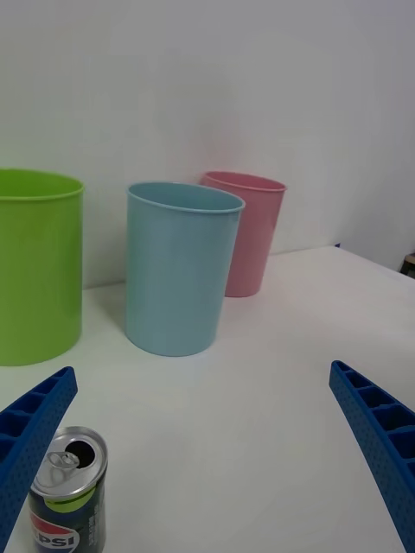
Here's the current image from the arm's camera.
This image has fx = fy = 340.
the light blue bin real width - 142 mm
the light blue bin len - 269 mm
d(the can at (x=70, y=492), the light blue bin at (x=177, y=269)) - 276 mm
